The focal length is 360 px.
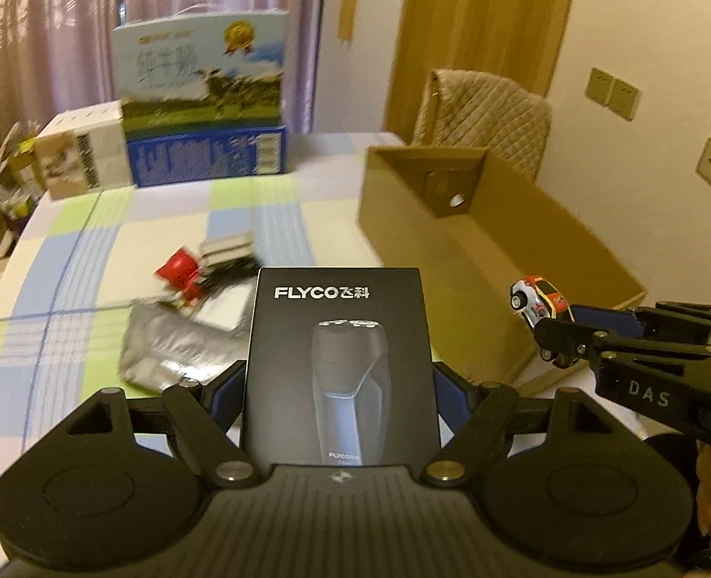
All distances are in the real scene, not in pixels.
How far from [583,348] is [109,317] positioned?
1.451 ft

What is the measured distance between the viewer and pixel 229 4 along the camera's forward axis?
3.355 ft

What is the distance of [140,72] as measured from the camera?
0.39 meters

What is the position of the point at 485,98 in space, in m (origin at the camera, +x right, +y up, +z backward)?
(0.320, 0.458, -0.747)

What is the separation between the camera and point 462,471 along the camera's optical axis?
60 millimetres

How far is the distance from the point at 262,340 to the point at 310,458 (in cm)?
4.9

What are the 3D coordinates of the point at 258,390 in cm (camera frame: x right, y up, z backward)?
(-3.5, -3.8, -12.5)

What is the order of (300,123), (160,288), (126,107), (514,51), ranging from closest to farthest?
(160,288) < (126,107) < (514,51) < (300,123)

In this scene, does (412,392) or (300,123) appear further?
(300,123)

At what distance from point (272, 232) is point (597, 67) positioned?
889 mm

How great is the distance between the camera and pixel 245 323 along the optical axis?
33.6 centimetres

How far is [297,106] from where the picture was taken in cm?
140.9

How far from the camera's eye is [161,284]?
391mm

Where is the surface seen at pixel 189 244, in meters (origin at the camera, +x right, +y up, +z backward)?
(-0.223, 0.060, -0.447)

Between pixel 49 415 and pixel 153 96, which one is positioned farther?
pixel 153 96

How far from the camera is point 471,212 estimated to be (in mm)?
576

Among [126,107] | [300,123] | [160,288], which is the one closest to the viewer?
[160,288]

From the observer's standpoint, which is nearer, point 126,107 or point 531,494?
point 531,494

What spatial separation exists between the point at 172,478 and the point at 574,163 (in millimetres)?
1045

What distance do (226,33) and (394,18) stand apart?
0.44 metres

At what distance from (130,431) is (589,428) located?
0.11 meters

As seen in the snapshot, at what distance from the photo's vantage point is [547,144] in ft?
2.89

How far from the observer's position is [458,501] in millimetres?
53
